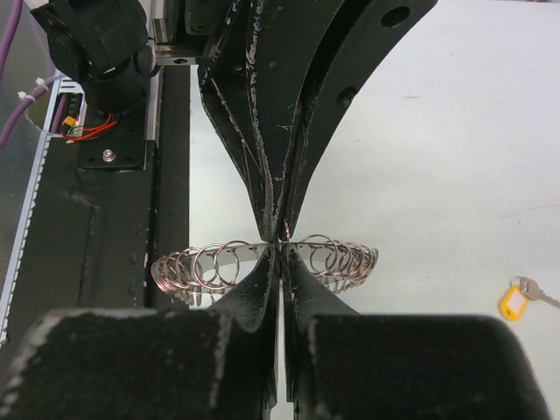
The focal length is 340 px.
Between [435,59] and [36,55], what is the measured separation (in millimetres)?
575

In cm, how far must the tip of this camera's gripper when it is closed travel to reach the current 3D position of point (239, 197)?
24.8

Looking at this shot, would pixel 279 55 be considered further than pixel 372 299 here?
No

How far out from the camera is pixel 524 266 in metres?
0.39

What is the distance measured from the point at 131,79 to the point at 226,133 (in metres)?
0.28

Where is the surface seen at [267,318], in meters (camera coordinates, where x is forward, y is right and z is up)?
(0.073, -0.004, -0.023)

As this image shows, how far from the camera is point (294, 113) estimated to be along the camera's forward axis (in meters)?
0.12

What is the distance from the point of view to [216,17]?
0.11 m

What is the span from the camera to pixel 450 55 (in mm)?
543

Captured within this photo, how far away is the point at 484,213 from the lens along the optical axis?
1.373 feet

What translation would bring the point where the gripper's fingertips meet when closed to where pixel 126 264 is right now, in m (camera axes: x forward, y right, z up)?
(0.192, -0.157, -0.036)

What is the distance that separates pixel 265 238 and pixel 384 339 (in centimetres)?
13.5

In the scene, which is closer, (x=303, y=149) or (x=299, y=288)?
(x=299, y=288)

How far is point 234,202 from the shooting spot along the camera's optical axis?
15.24 inches

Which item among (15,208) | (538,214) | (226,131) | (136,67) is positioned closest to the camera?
(226,131)

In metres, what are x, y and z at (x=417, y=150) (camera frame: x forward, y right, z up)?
(0.450, 0.177, 0.081)

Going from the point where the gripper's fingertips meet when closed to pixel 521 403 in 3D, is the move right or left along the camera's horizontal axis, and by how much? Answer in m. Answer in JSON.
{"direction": "right", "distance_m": 0.022}

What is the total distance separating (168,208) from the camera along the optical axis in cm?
37.8

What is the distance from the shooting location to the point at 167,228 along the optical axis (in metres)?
0.37

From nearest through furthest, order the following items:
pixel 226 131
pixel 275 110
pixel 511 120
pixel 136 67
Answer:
pixel 275 110
pixel 226 131
pixel 136 67
pixel 511 120

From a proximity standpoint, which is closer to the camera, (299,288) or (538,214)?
(299,288)

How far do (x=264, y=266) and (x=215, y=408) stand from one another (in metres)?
0.08

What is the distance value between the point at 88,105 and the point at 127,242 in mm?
184

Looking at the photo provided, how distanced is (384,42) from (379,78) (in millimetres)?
436

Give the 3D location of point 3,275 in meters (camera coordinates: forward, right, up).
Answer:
(0.325, -0.269, -0.060)

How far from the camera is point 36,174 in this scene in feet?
1.22

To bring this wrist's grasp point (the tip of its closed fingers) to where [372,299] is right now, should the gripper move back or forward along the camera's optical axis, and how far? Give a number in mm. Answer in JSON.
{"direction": "forward", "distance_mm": 206}
